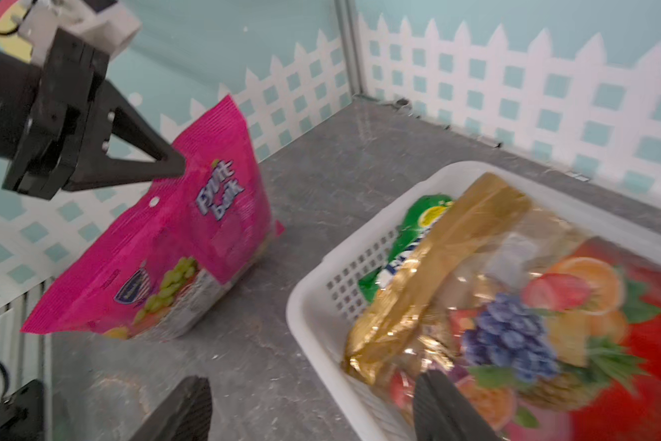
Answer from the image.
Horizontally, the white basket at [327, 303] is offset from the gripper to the right.
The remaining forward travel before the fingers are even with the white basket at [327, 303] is 19.7 cm.
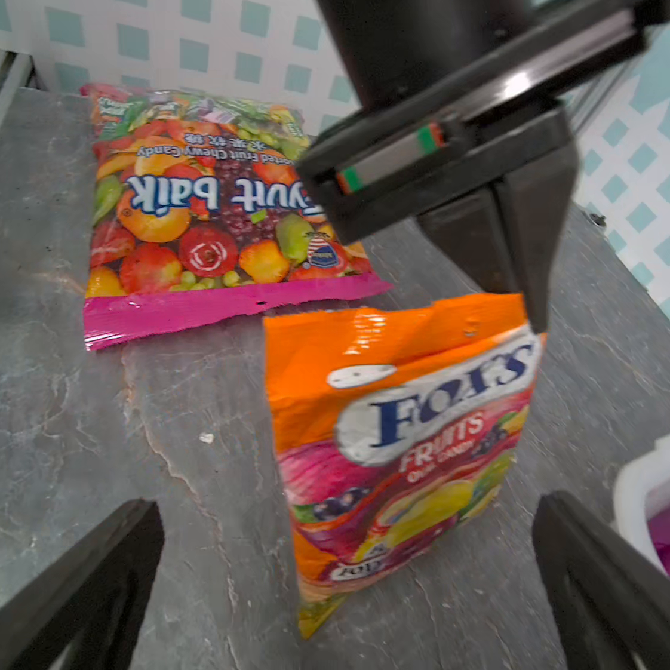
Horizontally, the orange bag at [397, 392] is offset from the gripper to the right.
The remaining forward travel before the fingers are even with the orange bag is 4.6 cm.
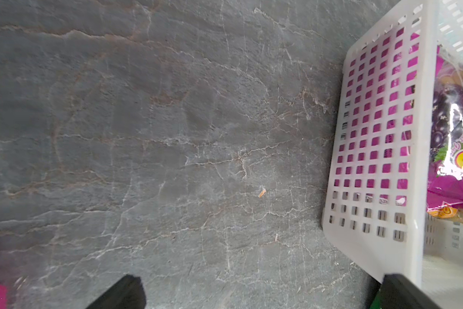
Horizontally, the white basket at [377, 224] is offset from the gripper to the right.
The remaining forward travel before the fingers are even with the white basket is 7.1 cm.
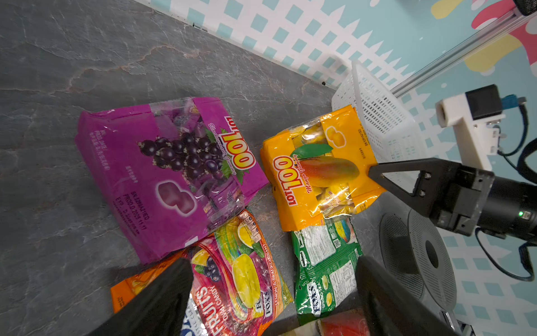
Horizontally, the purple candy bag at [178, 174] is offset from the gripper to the left.
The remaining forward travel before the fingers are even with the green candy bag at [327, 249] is 15.6 cm.
